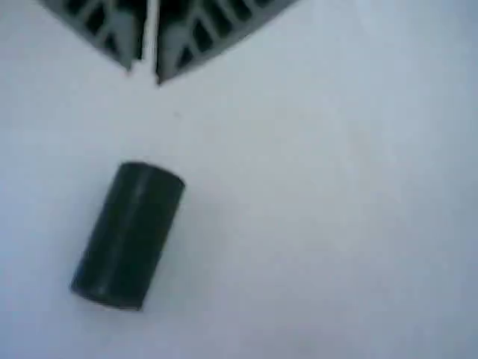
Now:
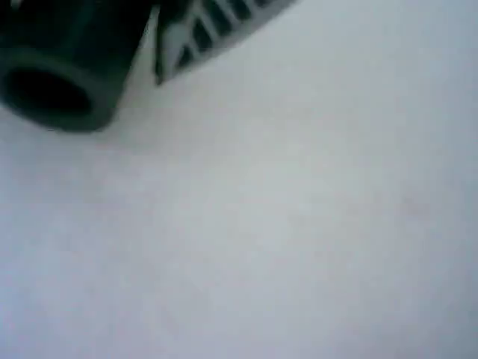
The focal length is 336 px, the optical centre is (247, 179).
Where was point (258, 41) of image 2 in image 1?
[260, 77]
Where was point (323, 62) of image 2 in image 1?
[310, 96]
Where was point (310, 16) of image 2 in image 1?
[304, 55]
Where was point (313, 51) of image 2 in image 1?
[303, 87]
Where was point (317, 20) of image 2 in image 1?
[309, 59]
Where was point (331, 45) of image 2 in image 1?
[318, 82]
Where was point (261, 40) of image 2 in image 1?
[262, 76]
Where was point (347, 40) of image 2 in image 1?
[331, 77]
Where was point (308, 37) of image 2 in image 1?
[301, 74]
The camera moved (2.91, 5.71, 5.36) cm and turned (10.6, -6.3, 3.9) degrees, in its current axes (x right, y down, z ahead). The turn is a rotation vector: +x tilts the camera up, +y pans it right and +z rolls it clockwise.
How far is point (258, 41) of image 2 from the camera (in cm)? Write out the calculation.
Same point in image 1: (260, 77)
Lens distortion: small
Without the rotation = (260, 77) rotated by (-10.6, 6.3, -3.9) degrees = (291, 140)
Disparity in y = 140 - 41 = 99 px
Pixels from centre = 140 - 179 = -39 px
Depth = (focal length * move down - pixels from centre * move ahead) / disparity = (336 * 5.71 - (-39) * 5.36) / 99 = (1918.56 - (-209.04)) / 99 = 2127.6 / 99 = 21.5 cm
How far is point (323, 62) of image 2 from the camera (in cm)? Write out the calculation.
Same point in image 1: (310, 96)
Lens distortion: small
Without the rotation = (310, 96) rotated by (-10.6, 6.3, -3.9) degrees = (343, 153)
Disparity in y = 153 - 62 = 91 px
Pixels from centre = 153 - 179 = -26 px
Depth = (focal length * move down - pixels from centre * move ahead) / disparity = (336 * 5.71 - (-26) * 5.36) / 91 = (1918.56 - (-139.36)) / 91 = 2057.92 / 91 = 22.6 cm
